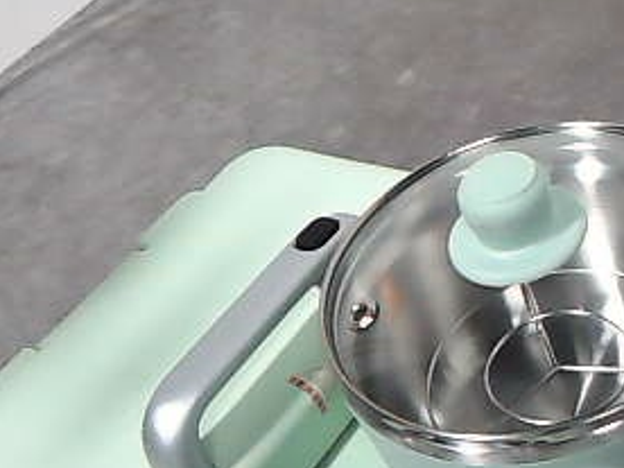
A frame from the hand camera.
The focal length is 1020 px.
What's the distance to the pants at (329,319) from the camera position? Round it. not in frame
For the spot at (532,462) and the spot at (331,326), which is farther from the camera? the spot at (331,326)
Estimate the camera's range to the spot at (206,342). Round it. around 42 centimeters
